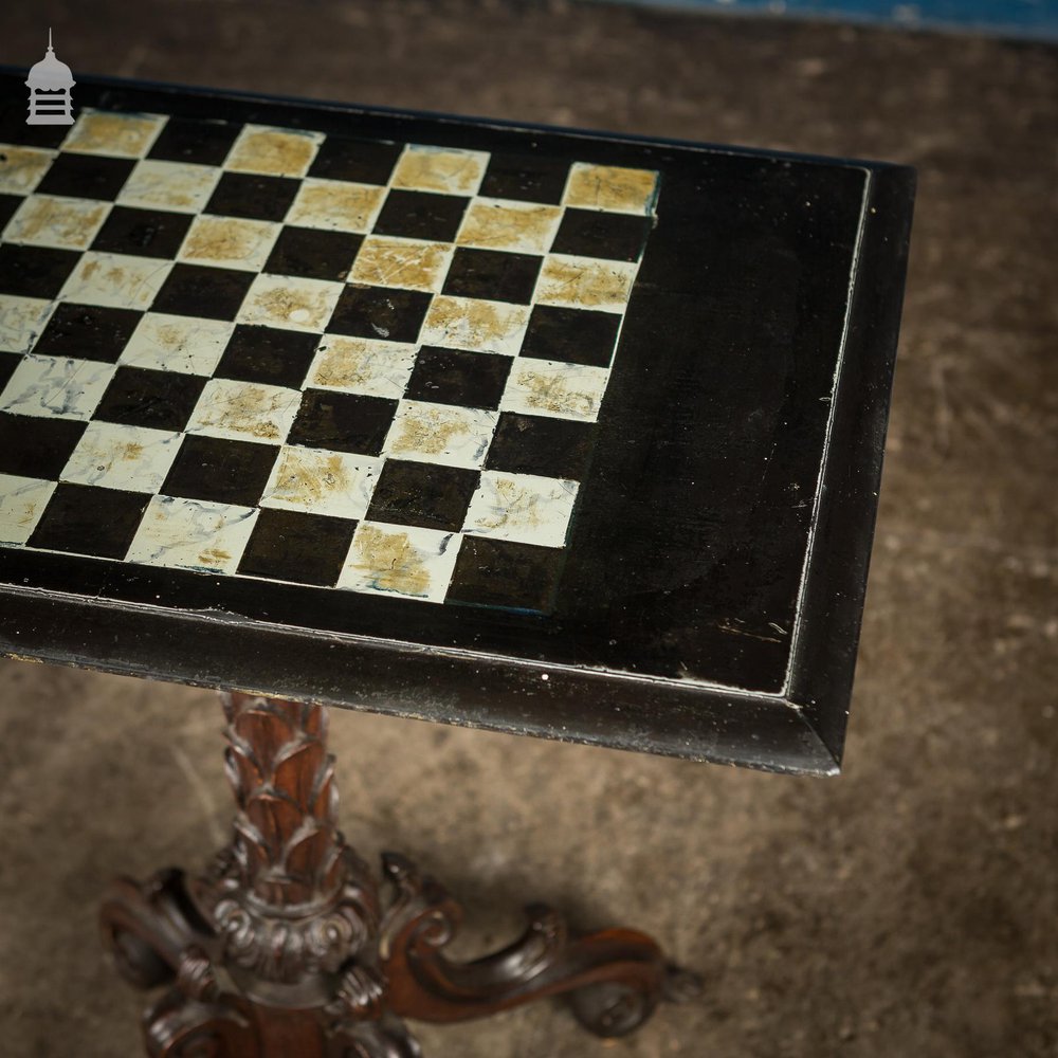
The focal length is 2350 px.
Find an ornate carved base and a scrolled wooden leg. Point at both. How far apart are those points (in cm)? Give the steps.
Ornate carved base: at (333, 931), depth ≈ 142.7 cm
Scrolled wooden leg: at (518, 968), depth ≈ 149.9 cm
Gap in the image plane ≈ 11.8 cm
Depth gap = 149.9 − 142.7 = 7.2 cm
Straight-line distance = √(gap in the image plane² + depth gap²) = √(11.8² + 7.2²) = 13.8 cm
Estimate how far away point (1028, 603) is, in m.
1.850
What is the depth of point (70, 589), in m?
1.148
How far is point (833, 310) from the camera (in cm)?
129.4
